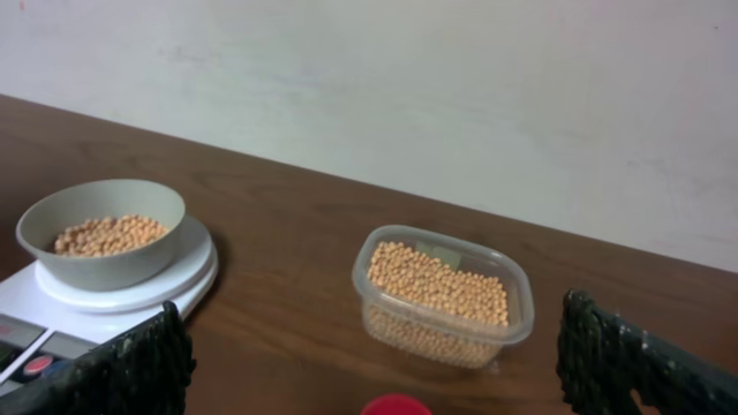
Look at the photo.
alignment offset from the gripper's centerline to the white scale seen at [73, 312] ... 239 mm left, 134 mm down
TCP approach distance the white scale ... 165 mm
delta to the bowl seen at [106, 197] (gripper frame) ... 255 mm left, 72 mm down, 260 mm forward
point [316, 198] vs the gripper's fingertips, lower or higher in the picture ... higher
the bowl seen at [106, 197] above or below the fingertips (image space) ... above
